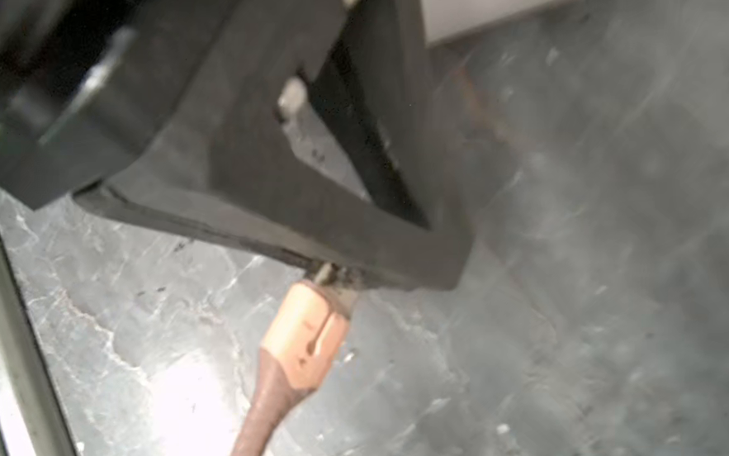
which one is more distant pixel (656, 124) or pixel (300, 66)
Pixel (656, 124).

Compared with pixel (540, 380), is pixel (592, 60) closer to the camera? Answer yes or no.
No.

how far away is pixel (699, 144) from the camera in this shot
0.193 m.

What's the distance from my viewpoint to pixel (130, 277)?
0.200 m.

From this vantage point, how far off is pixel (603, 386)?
0.172 m.

